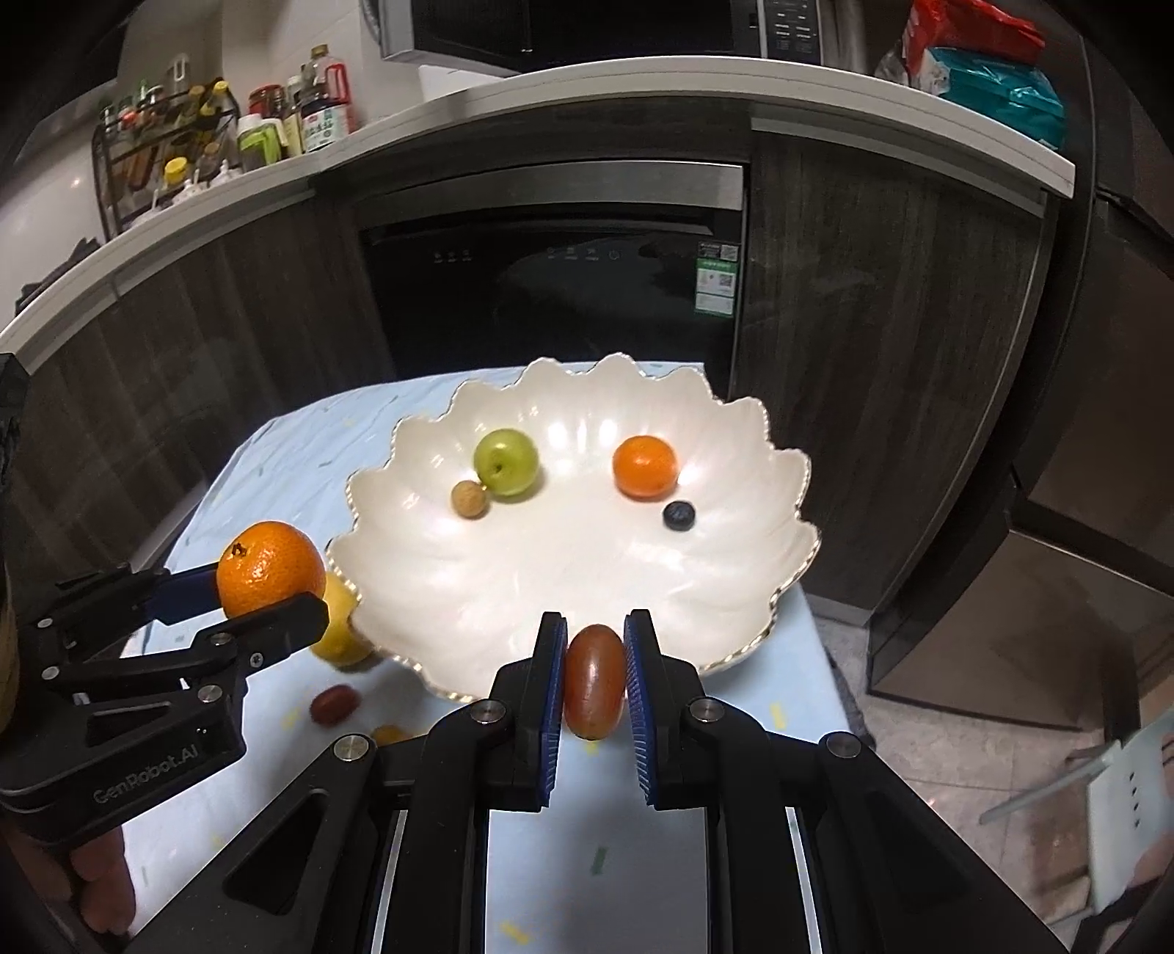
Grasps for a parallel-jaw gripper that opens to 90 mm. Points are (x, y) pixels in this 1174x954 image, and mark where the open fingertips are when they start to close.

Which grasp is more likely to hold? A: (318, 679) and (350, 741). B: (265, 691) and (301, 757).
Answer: A

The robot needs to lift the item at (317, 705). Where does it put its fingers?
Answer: [[325, 684], [348, 732]]

